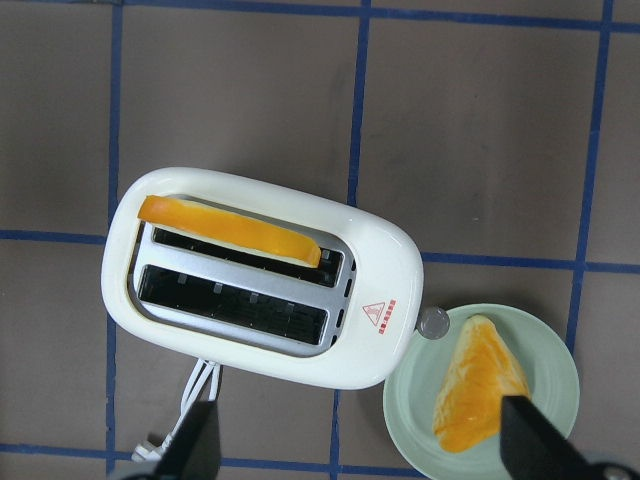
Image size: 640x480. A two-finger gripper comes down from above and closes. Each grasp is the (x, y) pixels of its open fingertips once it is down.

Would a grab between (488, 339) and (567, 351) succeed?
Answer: No

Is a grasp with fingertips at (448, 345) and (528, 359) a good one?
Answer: Yes

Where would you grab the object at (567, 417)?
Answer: [[440, 370], [529, 373]]

